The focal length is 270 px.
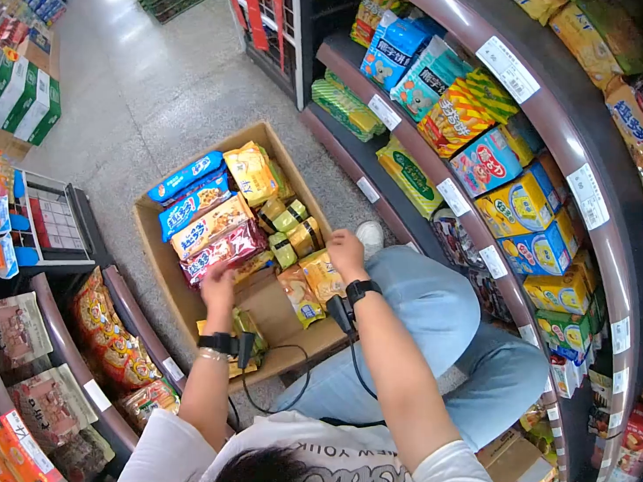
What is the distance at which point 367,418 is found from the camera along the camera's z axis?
0.363m

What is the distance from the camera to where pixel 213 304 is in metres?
0.449

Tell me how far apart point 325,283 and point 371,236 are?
8.77 inches

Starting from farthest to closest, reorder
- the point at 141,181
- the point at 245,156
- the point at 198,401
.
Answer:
the point at 141,181, the point at 245,156, the point at 198,401

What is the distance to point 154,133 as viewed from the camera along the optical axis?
86.5cm

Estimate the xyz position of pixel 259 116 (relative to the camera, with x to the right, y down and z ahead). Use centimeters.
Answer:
(-22.0, -45.2, 88.8)

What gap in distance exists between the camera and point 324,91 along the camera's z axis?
0.697 m

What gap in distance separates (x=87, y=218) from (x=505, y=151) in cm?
133.4

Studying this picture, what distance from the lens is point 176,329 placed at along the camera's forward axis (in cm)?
83.8

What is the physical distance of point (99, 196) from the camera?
2.794 feet

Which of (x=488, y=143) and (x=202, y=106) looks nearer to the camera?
(x=488, y=143)

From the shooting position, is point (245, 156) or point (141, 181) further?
point (141, 181)

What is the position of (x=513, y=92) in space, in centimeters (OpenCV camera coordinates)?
(22.0, -16.6, 21.4)

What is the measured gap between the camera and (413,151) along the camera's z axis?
0.522 m

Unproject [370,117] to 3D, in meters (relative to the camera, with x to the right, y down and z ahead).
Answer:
(0.141, -0.350, 0.705)

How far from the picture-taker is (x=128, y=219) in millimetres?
859

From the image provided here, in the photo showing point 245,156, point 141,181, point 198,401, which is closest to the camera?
point 198,401

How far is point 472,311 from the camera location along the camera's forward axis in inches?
14.22

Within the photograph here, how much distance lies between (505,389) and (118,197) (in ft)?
4.397

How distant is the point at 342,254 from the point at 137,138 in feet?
3.246

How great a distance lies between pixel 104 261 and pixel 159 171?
0.398 meters

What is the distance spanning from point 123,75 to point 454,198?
1.487 meters
